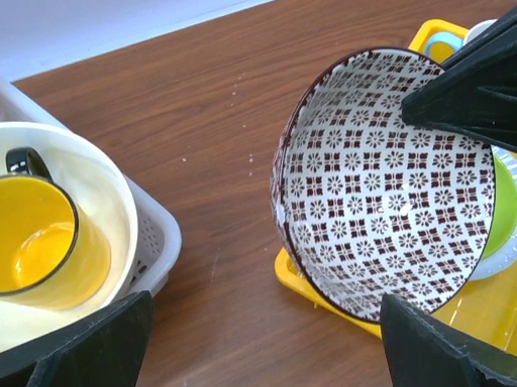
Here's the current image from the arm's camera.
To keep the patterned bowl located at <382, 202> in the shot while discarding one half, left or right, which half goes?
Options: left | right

left

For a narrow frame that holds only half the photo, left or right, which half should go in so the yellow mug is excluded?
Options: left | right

right

